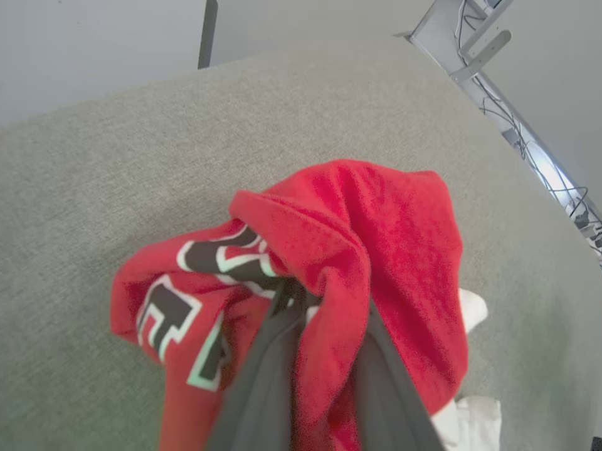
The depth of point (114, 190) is 7.7 in.
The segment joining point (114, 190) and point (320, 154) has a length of 6.2 in.
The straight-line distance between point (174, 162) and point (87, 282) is 3.6 in.
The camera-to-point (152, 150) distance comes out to 8.5 in.
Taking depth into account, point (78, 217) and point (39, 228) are 0.7 in apart.
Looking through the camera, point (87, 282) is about 6.5 in away.
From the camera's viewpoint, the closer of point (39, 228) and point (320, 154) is point (39, 228).
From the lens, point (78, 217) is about 7.1 in away.
